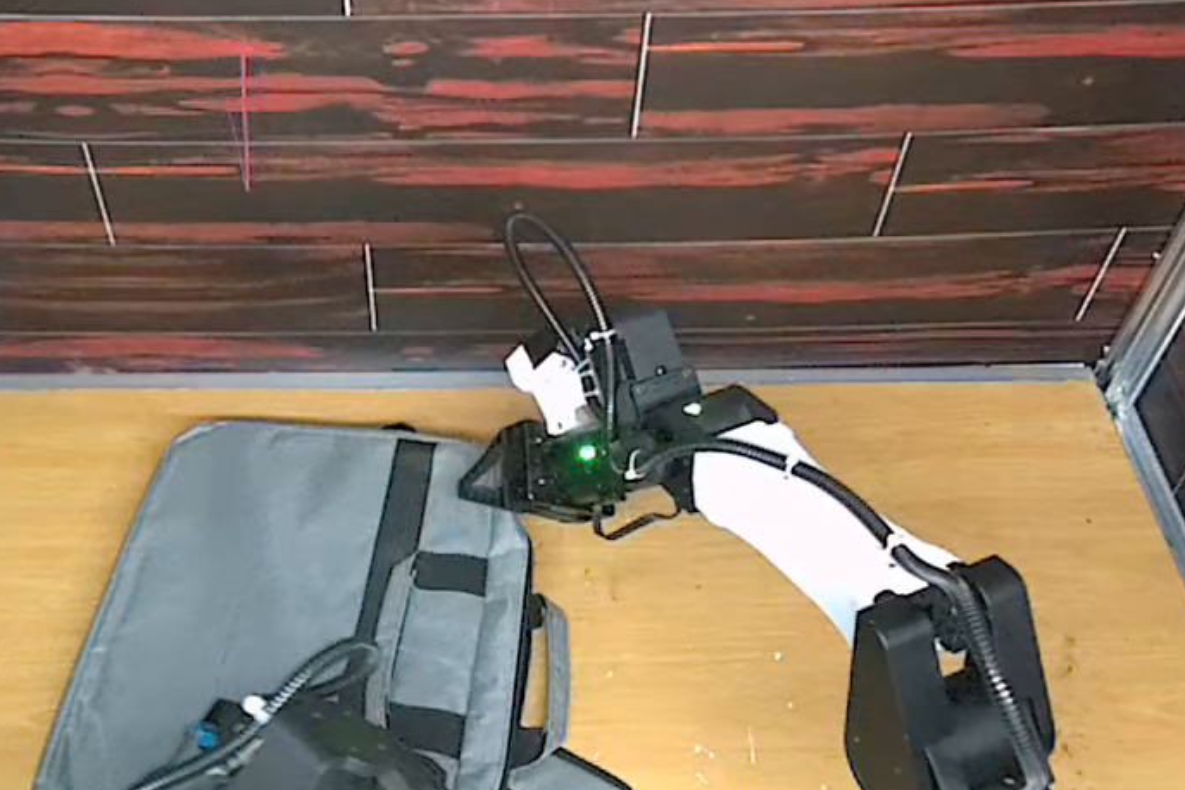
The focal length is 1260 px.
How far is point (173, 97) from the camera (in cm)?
100.4
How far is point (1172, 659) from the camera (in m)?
1.030
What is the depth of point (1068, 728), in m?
0.985
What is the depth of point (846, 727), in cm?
69.6
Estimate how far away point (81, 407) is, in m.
1.229
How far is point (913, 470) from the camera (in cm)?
115.4
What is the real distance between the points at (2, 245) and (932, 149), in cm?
80.8
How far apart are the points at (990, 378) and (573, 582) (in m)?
0.497
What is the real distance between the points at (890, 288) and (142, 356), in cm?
71.5
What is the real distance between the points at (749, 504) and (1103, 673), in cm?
45.3
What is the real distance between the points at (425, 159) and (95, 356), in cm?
41.0
